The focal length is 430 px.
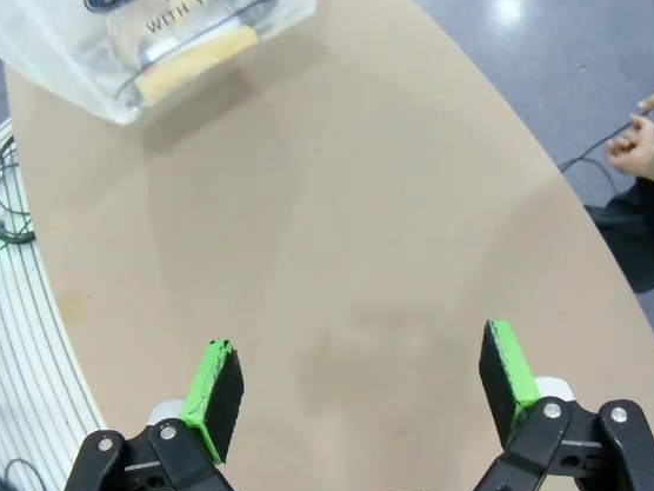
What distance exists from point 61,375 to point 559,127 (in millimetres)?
1588

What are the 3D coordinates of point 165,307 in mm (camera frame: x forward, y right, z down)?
(430, -172, 67)

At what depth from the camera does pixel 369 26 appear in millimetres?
532

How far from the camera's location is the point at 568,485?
37.1 centimetres

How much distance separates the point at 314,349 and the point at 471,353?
161mm

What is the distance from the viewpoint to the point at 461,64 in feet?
1.683

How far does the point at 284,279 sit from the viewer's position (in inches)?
17.24

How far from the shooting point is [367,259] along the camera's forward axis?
0.443 metres

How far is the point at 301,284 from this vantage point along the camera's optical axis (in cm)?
43.7

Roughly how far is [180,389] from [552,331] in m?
0.401

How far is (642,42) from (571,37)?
459mm

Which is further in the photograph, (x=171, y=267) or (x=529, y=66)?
(x=529, y=66)

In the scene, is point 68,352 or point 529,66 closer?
point 68,352

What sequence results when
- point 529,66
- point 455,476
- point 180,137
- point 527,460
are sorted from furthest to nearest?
point 529,66 > point 180,137 > point 455,476 > point 527,460

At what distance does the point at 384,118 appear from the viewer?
48.9cm

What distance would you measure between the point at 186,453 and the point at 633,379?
1.711 feet

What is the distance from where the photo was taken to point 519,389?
0.302ft

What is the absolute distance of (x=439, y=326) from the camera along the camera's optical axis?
0.423m

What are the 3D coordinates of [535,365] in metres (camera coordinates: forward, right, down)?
(0.410, 0.224, 0.129)

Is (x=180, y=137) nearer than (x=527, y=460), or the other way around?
(x=527, y=460)

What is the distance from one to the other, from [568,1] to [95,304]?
2.092 metres

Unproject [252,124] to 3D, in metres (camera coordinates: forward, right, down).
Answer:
(0.489, -0.089, -0.144)

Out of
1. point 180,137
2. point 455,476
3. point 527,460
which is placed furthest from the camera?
point 180,137
